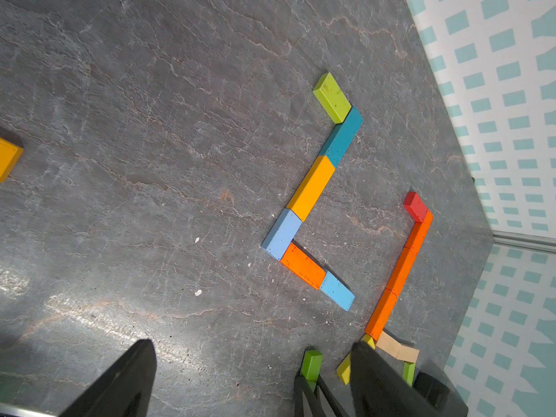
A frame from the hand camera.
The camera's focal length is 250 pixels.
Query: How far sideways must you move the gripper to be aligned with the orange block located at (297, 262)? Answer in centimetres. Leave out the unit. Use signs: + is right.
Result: 6.7
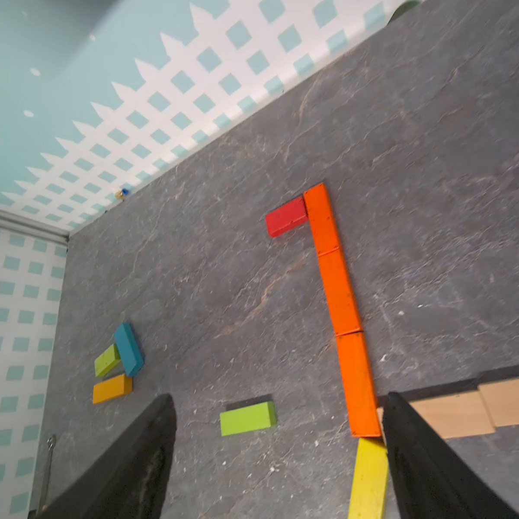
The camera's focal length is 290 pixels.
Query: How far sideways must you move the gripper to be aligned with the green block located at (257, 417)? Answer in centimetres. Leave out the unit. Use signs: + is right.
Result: -3.0
